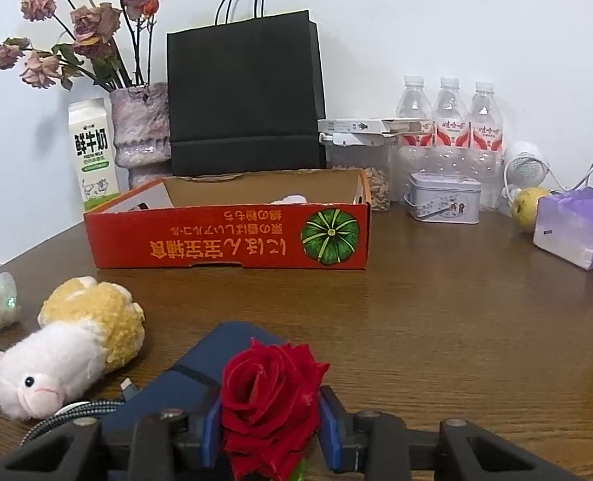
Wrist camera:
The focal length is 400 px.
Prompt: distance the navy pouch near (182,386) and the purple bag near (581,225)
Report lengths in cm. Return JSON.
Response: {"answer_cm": 47.5}

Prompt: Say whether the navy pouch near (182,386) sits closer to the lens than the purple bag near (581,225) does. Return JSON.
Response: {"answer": true}

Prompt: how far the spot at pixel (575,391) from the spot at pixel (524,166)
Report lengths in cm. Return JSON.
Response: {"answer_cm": 47.3}

